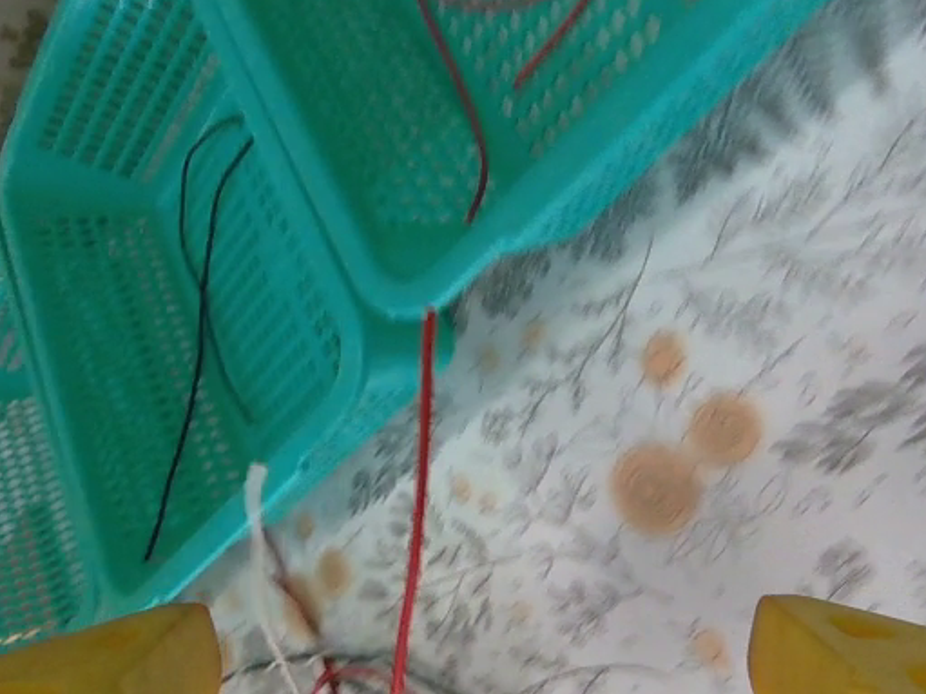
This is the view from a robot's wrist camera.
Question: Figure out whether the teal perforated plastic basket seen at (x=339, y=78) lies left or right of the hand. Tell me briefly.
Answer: Should be left.

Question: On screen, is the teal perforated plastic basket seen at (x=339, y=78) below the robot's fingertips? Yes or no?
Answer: No.

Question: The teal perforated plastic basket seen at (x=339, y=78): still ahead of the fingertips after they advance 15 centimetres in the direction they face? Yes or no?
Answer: yes

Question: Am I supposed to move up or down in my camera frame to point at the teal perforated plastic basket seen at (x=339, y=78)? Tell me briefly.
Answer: Move up in the image.

